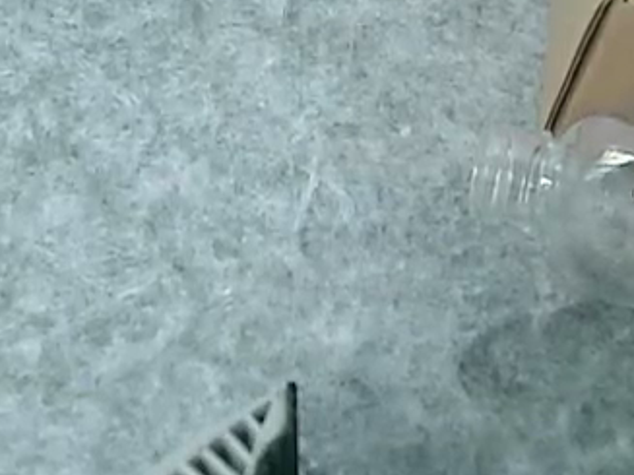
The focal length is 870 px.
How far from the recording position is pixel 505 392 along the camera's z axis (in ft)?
0.529

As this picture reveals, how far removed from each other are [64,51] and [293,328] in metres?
0.080

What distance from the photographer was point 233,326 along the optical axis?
170 millimetres

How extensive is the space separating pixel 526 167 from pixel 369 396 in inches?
2.19

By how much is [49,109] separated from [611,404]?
5.08 inches

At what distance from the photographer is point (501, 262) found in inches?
6.65

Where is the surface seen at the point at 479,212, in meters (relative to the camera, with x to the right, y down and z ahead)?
(0.032, -0.005, 0.173)

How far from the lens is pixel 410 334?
16.7 cm

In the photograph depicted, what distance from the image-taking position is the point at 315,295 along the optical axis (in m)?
0.171

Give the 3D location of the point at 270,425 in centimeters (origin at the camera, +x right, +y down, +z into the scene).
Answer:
(-0.6, 2.5, 11.8)

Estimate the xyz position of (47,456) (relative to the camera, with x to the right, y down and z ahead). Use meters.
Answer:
(-0.049, 0.040, 0.164)

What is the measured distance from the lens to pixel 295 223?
177 millimetres

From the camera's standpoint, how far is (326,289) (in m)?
0.171

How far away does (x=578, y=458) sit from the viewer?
0.156 meters

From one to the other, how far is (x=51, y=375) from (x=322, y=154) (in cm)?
6.8

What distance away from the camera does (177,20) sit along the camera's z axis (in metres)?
0.197

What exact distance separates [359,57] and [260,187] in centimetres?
3.6
